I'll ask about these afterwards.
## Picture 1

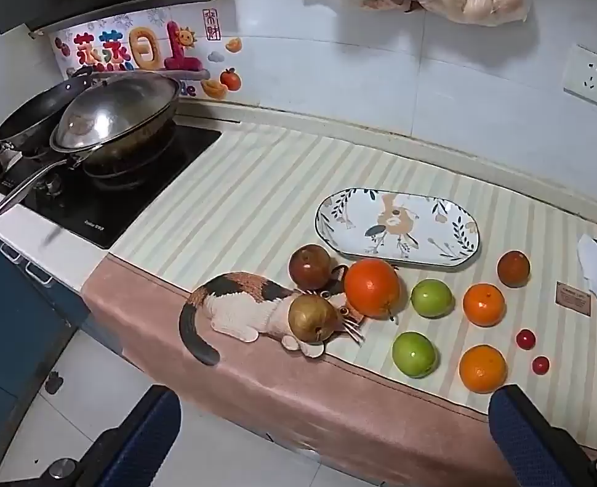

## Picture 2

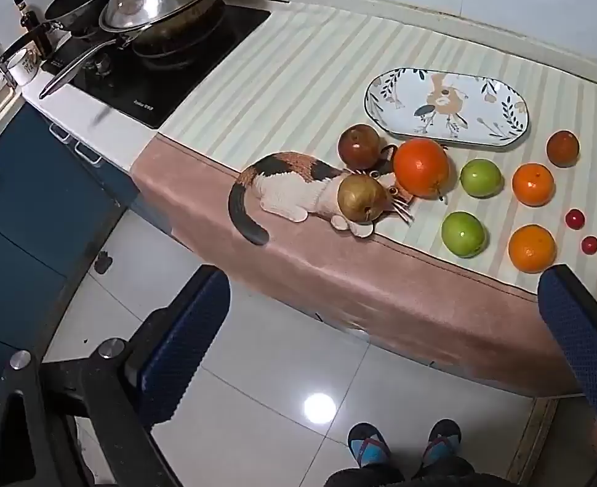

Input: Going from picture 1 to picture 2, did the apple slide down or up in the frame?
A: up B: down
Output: A: up
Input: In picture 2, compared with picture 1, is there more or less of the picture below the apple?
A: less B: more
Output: B: more
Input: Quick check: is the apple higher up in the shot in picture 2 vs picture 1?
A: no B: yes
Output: B: yes
